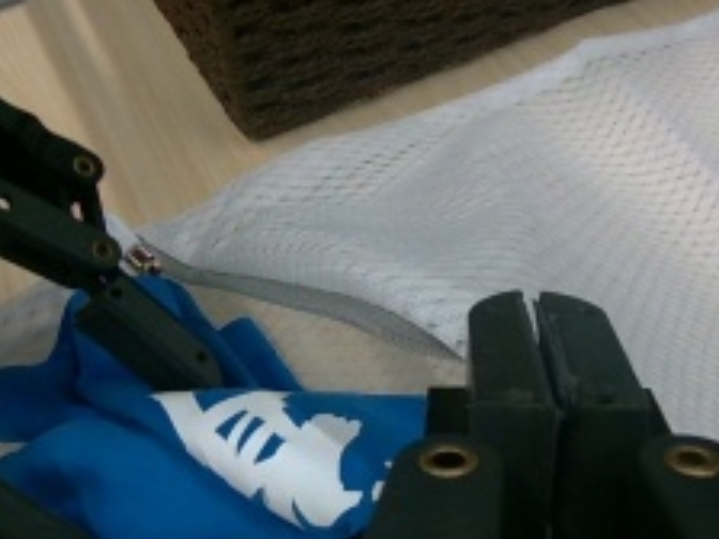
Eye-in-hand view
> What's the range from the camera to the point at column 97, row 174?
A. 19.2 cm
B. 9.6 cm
A
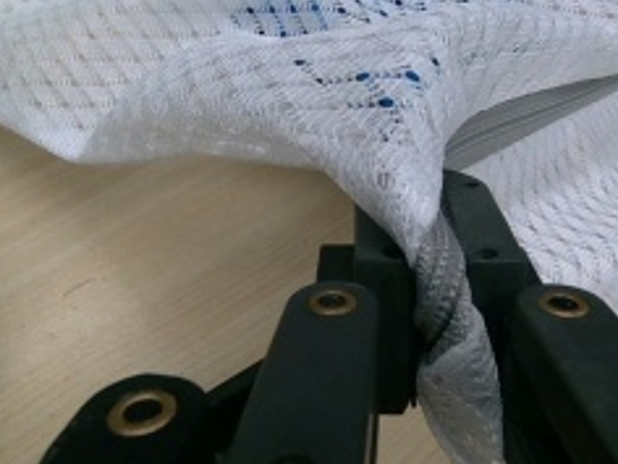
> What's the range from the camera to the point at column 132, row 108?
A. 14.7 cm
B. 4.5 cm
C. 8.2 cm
A
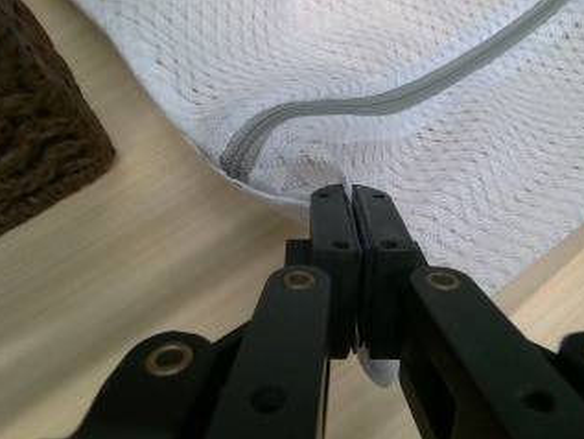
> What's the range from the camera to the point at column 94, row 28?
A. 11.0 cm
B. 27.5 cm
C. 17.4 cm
C
